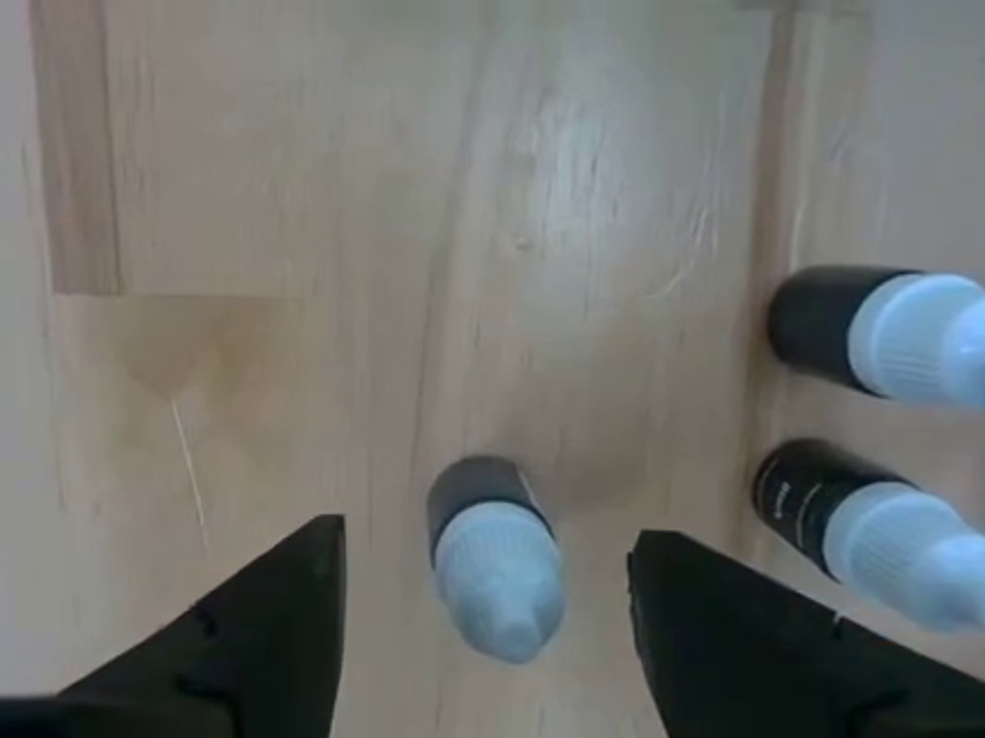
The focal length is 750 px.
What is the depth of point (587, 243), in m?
0.12
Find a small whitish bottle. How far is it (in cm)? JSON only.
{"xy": [880, 533], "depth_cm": 10.2}
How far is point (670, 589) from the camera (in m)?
0.09
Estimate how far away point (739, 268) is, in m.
0.12
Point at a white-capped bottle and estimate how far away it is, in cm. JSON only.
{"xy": [497, 554], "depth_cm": 9.7}
